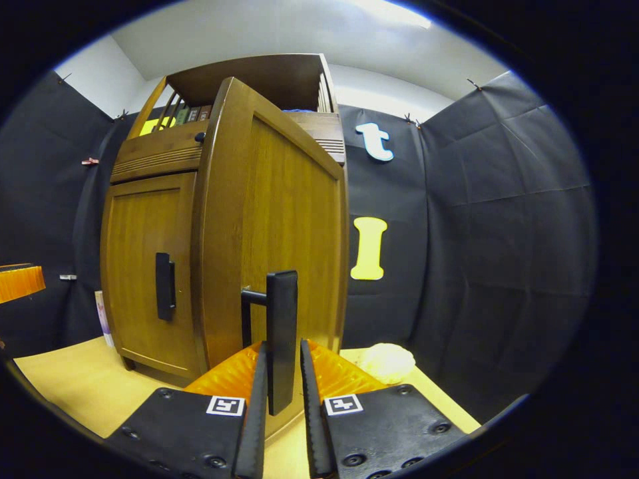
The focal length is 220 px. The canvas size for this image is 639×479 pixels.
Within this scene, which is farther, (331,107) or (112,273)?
(331,107)

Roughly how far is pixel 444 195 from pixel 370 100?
0.888m

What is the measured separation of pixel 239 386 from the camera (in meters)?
0.074

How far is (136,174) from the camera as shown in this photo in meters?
0.328

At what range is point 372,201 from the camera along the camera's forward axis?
989 millimetres

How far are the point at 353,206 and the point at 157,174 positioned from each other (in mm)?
804

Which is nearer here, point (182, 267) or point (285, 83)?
point (182, 267)

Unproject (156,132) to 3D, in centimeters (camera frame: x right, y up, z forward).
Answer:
(-38.3, 31.2, 35.0)

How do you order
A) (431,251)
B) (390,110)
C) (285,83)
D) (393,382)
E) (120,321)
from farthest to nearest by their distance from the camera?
(390,110) > (431,251) > (285,83) > (393,382) > (120,321)

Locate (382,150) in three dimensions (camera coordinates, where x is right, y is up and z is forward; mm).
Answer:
(353, 530, 1020)

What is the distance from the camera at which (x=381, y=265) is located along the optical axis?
0.984 meters

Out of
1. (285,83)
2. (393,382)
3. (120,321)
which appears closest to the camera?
(120,321)

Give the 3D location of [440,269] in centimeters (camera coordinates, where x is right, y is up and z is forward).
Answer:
(61.2, -15.8, 94.2)

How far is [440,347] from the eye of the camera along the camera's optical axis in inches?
32.03

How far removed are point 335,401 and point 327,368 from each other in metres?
0.036

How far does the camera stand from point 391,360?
1.552ft

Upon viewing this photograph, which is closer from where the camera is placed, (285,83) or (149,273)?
(149,273)

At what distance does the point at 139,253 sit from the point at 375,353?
2.189 ft

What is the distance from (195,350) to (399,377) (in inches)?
20.55

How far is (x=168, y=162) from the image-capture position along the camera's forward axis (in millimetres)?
343

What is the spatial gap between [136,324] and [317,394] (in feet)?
1.574

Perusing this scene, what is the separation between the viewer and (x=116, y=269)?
1.001ft

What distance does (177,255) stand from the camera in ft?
1.080
